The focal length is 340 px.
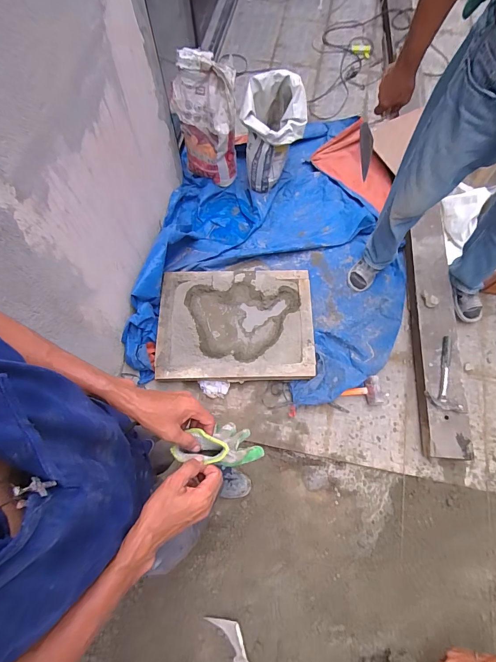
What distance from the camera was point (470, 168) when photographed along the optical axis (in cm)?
98.3

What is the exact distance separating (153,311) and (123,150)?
1.992 feet

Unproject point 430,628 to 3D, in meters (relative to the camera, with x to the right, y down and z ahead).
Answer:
(0.593, 0.968, 1.083)

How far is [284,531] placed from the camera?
117.0cm

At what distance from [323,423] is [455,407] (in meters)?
0.477

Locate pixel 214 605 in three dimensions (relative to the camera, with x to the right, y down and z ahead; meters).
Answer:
(-0.105, 0.845, 1.013)

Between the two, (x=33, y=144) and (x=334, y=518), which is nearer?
(x=33, y=144)

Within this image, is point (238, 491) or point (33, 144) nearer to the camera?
point (33, 144)

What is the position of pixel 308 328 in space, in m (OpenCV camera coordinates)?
(0.250, -0.009, 1.413)

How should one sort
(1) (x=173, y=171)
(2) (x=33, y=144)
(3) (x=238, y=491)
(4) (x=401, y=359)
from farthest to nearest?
(1) (x=173, y=171), (4) (x=401, y=359), (3) (x=238, y=491), (2) (x=33, y=144)

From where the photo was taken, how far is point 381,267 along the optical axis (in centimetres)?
149.4

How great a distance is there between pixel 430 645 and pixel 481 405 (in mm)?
833

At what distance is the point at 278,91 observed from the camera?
1.500m

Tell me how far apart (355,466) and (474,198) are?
1260mm

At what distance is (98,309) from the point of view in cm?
115.4

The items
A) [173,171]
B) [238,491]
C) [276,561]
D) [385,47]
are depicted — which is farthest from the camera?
[385,47]

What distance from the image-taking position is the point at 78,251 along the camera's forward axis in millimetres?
1004

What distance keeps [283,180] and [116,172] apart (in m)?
0.857

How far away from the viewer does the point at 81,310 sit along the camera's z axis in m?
1.057

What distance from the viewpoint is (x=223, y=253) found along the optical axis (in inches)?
62.77

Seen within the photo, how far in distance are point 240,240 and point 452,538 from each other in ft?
4.752

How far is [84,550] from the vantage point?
30.2 cm

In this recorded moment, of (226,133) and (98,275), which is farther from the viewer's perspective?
(226,133)
